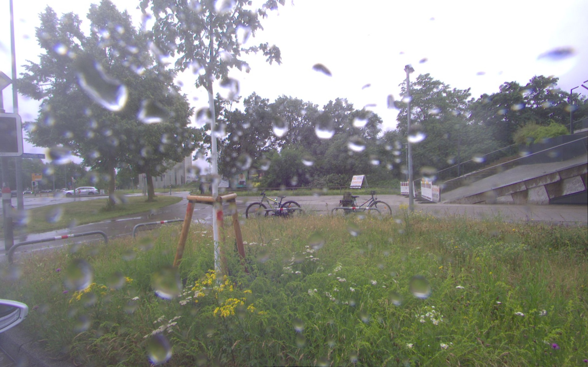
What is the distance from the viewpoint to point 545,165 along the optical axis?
15.5 m

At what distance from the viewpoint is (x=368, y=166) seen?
41488 millimetres

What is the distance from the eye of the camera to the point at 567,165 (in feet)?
44.3

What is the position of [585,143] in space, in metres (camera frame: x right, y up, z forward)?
(13.74, 2.06, 14.17)

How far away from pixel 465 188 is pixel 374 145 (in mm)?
25908

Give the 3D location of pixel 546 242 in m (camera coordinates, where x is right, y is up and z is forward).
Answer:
(4.11, -0.84, 4.89)

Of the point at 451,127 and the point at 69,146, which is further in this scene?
the point at 451,127

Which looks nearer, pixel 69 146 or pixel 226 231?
pixel 226 231

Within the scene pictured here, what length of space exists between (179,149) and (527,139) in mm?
24712

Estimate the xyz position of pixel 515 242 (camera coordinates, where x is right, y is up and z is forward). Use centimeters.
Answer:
(326, -77, 443)

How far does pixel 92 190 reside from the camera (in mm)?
48281

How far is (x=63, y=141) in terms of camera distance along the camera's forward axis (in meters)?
16.4

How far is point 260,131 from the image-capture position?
5183 cm

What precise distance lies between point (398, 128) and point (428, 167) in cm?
690

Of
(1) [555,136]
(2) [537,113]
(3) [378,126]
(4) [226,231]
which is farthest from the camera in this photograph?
(3) [378,126]

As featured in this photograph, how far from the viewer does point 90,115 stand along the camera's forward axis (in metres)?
15.2

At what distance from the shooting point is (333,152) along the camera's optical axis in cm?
4244

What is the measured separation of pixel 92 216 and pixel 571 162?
22.2 m

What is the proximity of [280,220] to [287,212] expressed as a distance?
0.42m

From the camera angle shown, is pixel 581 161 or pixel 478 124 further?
pixel 478 124

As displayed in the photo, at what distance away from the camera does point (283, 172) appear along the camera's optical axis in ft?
135

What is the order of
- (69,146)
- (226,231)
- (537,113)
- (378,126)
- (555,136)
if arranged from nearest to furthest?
(226,231), (555,136), (69,146), (537,113), (378,126)

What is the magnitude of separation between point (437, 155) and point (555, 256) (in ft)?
118
